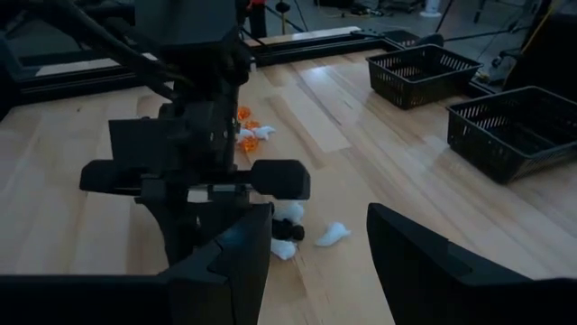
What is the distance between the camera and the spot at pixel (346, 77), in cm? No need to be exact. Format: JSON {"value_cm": 56}
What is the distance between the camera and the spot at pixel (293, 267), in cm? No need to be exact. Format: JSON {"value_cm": 25}
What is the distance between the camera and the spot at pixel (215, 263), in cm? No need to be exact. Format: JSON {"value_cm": 6}
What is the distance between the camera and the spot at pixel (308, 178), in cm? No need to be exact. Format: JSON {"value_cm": 23}
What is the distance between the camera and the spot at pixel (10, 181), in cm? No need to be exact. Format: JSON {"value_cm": 34}
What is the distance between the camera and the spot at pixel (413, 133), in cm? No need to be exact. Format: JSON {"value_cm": 41}
